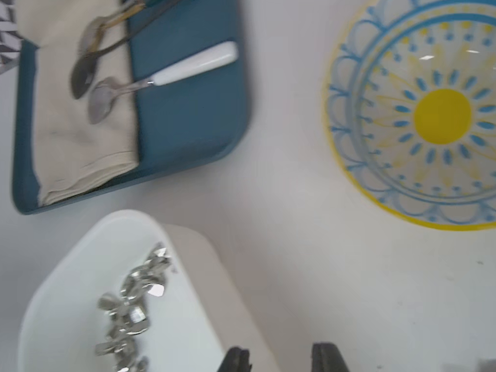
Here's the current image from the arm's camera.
Q1. Suppose I mirror this picture across its horizontal axis. Would the patterned bowl located at (474,95) then appear on the right or left?
A1. right

Q2. If the camera turned away from the patterned bowl located at (474,95) by mistake, from which edge of the view would the patterned bowl located at (474,95) leave, right or left?
A2. right

